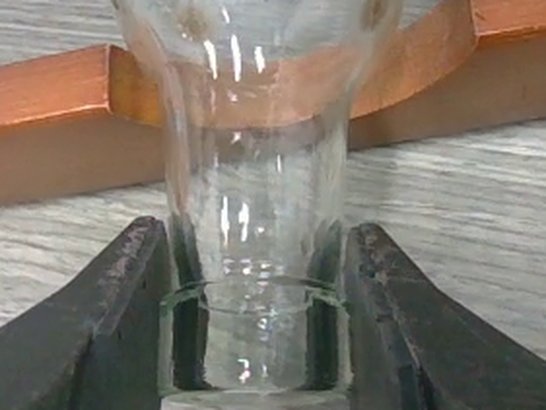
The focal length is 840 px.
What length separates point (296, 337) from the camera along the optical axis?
0.421 feet

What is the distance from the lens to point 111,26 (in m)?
0.221

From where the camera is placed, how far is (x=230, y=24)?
0.129 meters

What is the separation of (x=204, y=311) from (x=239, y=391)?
13mm

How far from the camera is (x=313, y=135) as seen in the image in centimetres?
13.6

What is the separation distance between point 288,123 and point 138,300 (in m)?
0.038

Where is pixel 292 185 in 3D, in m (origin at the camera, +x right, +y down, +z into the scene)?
(0.003, -0.003, 0.133)

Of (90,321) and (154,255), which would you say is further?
(154,255)

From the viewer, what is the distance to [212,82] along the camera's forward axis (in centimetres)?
13.0

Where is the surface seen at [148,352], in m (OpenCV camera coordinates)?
(-0.018, 0.021, 0.121)

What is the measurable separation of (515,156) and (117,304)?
0.103 metres

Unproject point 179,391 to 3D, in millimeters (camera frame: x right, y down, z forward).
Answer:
(-14, 28, 127)

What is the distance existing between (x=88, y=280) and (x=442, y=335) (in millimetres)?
49

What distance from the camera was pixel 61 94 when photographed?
0.163 meters

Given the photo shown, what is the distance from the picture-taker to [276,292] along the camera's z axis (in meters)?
0.129

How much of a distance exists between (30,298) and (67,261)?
12 mm

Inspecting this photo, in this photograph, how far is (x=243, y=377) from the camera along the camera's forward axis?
126 mm

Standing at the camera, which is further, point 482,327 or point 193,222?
point 193,222

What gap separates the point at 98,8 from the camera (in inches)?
8.85

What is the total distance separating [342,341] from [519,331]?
4.7 centimetres

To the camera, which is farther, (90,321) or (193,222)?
(193,222)
